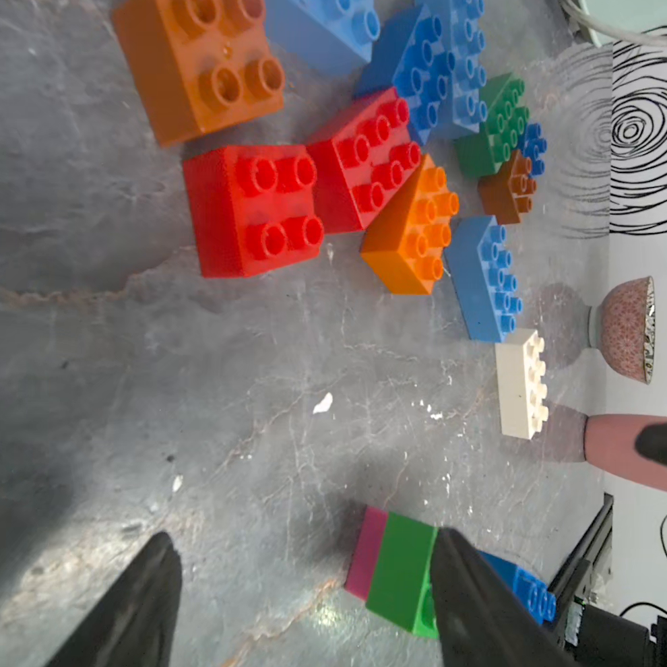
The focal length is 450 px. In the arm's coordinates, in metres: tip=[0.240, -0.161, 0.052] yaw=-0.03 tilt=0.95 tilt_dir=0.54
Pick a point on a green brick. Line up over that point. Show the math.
Green brick: at (399, 599)
Where the gripper would land: (178, 483)
Offset right in the picture ≈ 0.072 m
Offset up in the picture ≈ -0.055 m
Picture right, in the arm's axes = (cos(yaw), sin(yaw)) = (cos(-0.03), sin(-0.03)) = (1.000, -0.030)
Picture up, in the arm's axes = (-sin(yaw), cos(yaw)) = (0.030, 1.000)
Move = offset right × picture right + offset up × picture up = 0.072 × (1.000, -0.030) + (-0.055) × (0.030, 1.000) = (0.070, -0.057) m
New position = tip + move = (0.240, -0.161) + (0.070, -0.057) = (0.310, -0.218) m
Distance to move = √(0.070² + (-0.057)²) = 0.090 m
Lined up before the move (within 0.02 m)? 0.090 ≥ 0.02, so no
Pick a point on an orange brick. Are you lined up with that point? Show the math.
Orange brick: at (207, 69)
Where the gripper would land: (178, 483)
Offset right in the picture ≈ -0.004 m
Offset up in the picture ≈ 0.099 m
Picture right, in the arm's axes = (cos(yaw), sin(yaw)) = (cos(-0.03), sin(-0.03)) = (1.000, -0.030)
Picture up, in the arm's axes = (-sin(yaw), cos(yaw)) = (0.030, 1.000)
Move = offset right × picture right + offset up × picture up = -0.004 × (1.000, -0.030) + 0.099 × (0.030, 1.000) = (-0.001, 0.099) m
New position = tip + move = (0.240, -0.161) + (-0.001, 0.099) = (0.239, -0.062) m
Distance to move = √((-0.001)² + 0.099²) = 0.099 m
Lined up (within 0.02 m)? 0.099 ≥ 0.02, so no
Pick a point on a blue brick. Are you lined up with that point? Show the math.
Blue brick: at (476, 257)
Where the gripper would land: (178, 483)
Offset right in the picture ≈ 0.171 m
Offset up in the picture ≈ 0.063 m
Picture right, in the arm's axes = (cos(yaw), sin(yaw)) = (cos(-0.03), sin(-0.03)) = (1.000, -0.030)
Picture up, in the arm's axes = (-sin(yaw), cos(yaw)) = (0.030, 1.000)
Move = offset right × picture right + offset up × picture up = 0.171 × (1.000, -0.030) + 0.063 × (0.030, 1.000) = (0.173, 0.058) m
New position = tip + move = (0.240, -0.161) + (0.173, 0.058) = (0.413, -0.103) m
Distance to move = √(0.173² + 0.058²) = 0.182 m
Lined up (within 0.02 m)? 0.182 ≥ 0.02, so no
